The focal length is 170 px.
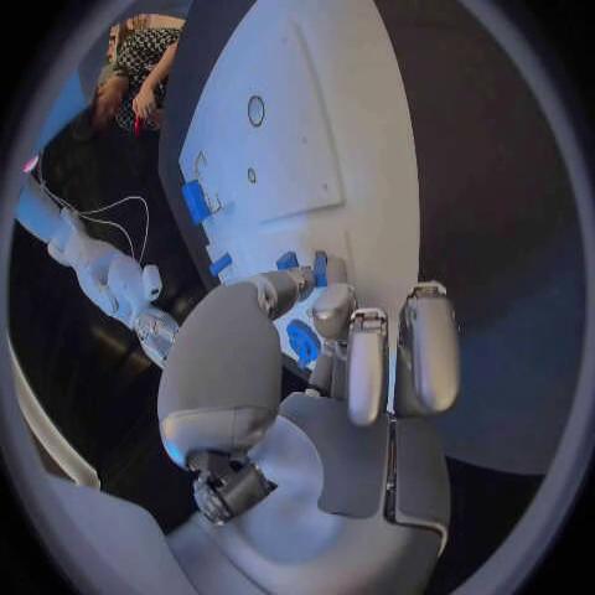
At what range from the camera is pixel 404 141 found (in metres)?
0.064

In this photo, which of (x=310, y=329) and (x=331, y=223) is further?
(x=310, y=329)

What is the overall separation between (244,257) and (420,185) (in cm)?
22.4

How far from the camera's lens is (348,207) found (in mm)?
106

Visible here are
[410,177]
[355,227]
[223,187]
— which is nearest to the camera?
[410,177]

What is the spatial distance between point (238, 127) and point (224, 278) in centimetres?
25.4

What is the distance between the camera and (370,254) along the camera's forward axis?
0.372ft

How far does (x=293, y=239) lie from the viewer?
6.10 inches

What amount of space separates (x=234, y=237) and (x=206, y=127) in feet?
0.430

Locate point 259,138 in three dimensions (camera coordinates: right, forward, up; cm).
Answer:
(-3.3, 11.3, 10.6)

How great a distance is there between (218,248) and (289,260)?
208 millimetres

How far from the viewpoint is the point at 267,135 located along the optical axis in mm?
108

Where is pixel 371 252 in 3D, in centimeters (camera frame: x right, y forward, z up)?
(5.2, 11.1, 2.5)

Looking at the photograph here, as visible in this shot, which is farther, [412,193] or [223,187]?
[223,187]

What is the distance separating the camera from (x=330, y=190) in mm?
103

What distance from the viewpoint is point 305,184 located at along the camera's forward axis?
112mm

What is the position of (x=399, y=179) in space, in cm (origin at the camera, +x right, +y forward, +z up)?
(5.8, 7.6, 5.4)

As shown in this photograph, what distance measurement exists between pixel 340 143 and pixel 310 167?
0.025 meters

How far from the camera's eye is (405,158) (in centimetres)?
6.8

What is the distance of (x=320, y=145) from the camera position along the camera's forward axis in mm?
90

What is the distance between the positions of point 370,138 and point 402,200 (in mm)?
35

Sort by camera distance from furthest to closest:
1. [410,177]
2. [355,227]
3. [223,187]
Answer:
[223,187], [355,227], [410,177]

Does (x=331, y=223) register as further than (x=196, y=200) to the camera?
No
